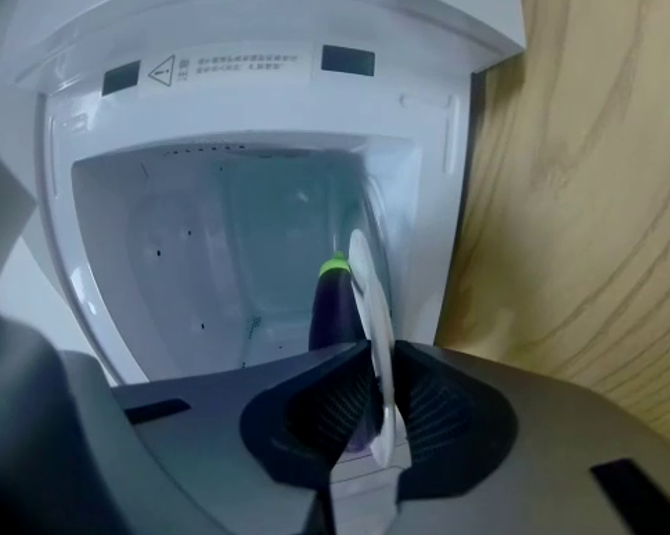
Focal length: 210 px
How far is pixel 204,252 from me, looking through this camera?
256mm

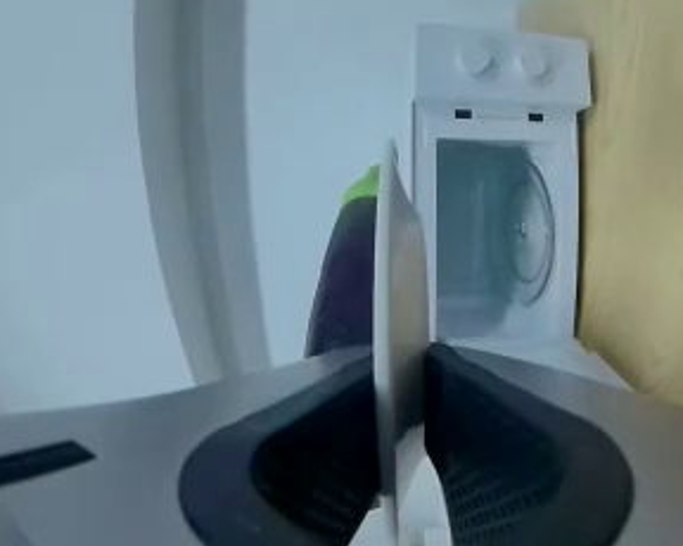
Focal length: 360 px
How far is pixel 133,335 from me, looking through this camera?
880mm

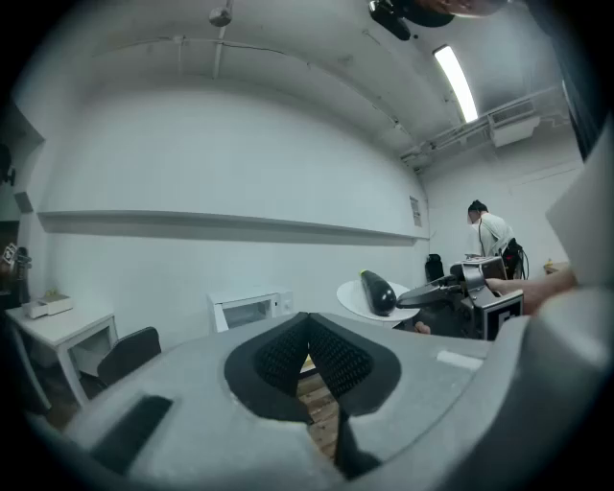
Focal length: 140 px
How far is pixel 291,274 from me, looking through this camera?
1211mm

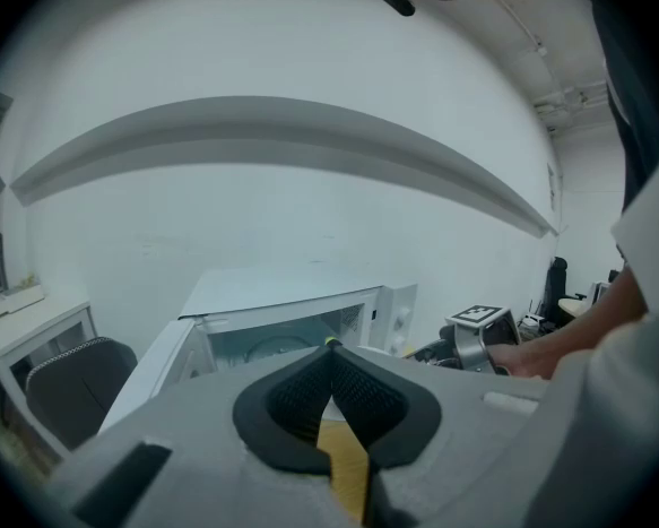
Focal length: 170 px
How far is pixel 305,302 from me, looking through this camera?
263mm

